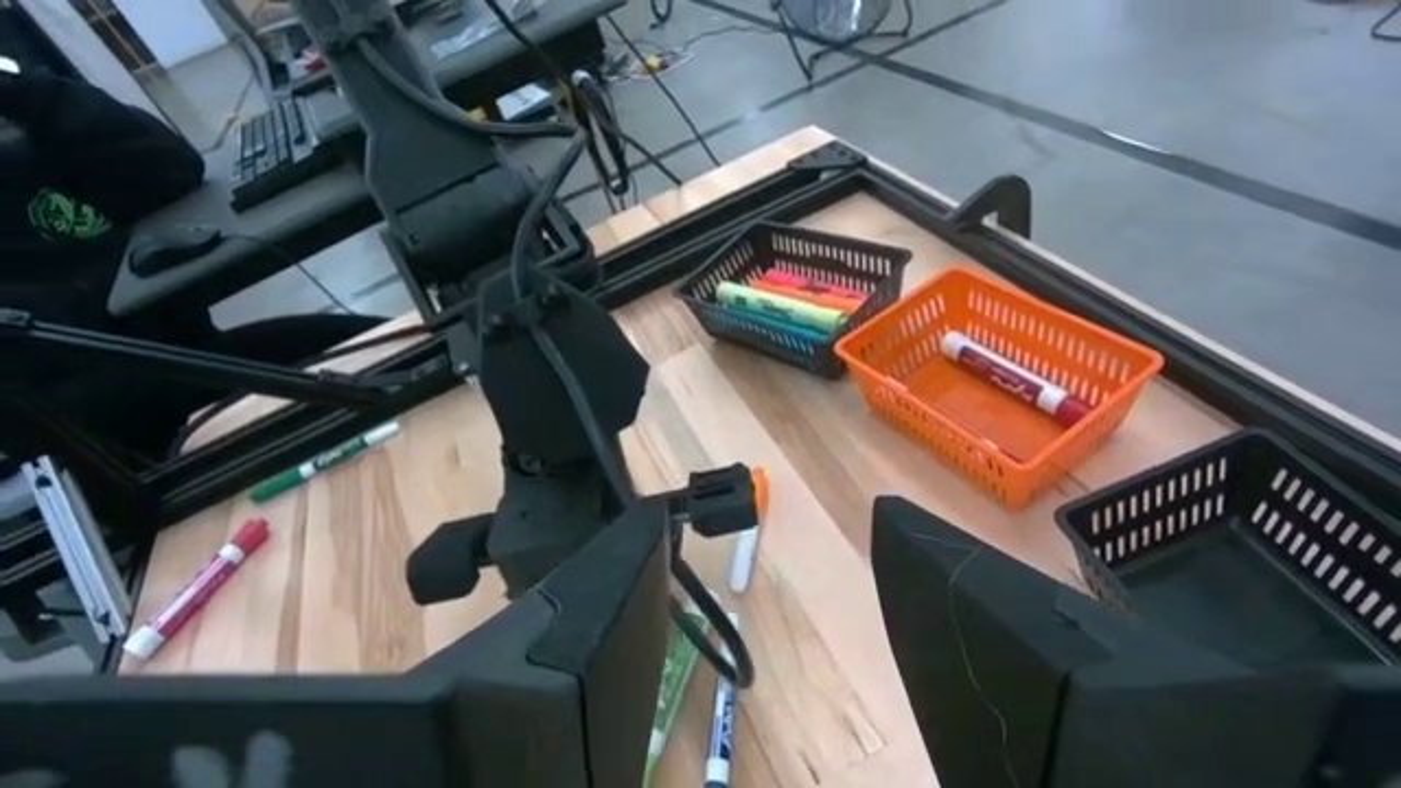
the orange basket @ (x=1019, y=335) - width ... 15.3cm
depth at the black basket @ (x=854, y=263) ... 55.7cm
